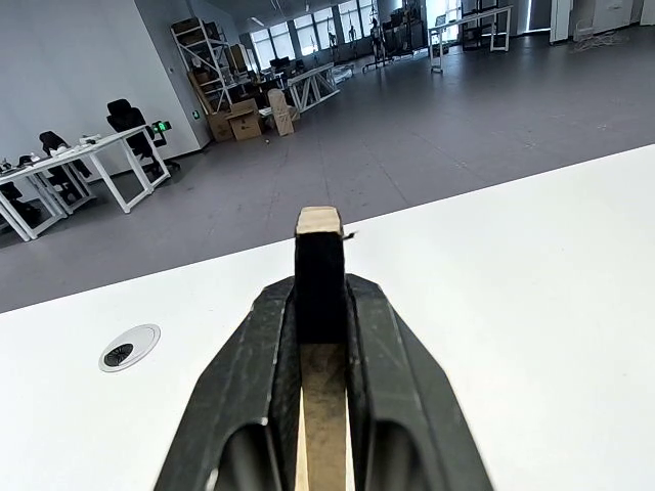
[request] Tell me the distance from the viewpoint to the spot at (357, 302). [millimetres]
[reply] 79 mm.
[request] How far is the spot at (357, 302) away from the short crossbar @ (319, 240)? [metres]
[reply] About 0.018 m apart.
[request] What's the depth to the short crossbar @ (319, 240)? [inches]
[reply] 3.0 in or so.
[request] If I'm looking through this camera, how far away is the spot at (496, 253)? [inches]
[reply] Around 11.0 in.
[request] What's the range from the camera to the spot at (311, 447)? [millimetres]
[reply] Maybe 94 mm.
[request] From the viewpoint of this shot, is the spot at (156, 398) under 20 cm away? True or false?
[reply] false
